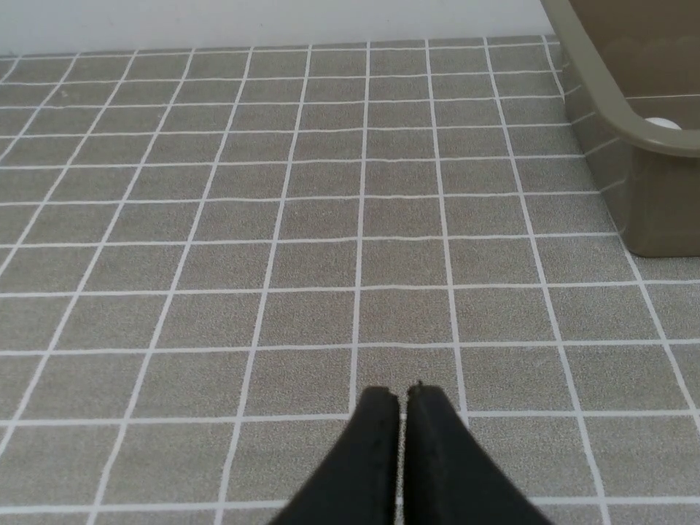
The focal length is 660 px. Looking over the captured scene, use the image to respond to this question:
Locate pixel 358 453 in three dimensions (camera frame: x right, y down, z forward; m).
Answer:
(0.001, 0.026, 0.090)

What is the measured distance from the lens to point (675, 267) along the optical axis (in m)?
0.332

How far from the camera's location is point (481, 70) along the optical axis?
1.662ft

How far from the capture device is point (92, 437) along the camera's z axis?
10.88 inches

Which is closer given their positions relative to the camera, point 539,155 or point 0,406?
point 0,406

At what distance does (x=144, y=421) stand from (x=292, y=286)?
97 mm

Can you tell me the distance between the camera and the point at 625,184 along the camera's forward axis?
31.9cm

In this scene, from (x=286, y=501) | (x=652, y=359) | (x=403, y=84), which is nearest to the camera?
(x=286, y=501)

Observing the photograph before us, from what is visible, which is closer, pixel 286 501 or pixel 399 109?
pixel 286 501

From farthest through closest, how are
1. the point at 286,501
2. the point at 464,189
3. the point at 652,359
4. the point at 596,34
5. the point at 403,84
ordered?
the point at 403,84 > the point at 596,34 > the point at 464,189 > the point at 652,359 > the point at 286,501

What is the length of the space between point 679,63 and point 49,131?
43.4cm

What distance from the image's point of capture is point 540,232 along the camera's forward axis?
0.358 m

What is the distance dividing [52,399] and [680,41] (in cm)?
43.1

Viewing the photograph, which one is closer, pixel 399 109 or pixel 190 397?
pixel 190 397

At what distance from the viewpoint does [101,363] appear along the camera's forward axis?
306 mm

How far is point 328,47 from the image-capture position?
0.550 metres

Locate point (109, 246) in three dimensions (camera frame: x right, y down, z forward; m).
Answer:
(-0.131, -0.009, 0.369)

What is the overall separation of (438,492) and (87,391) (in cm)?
25.0

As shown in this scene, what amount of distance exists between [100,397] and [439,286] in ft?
0.539

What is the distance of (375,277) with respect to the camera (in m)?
0.339

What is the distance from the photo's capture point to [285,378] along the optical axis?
293 mm

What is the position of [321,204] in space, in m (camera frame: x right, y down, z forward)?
(-0.016, -0.034, 0.388)

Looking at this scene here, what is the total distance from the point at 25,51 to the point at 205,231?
310mm
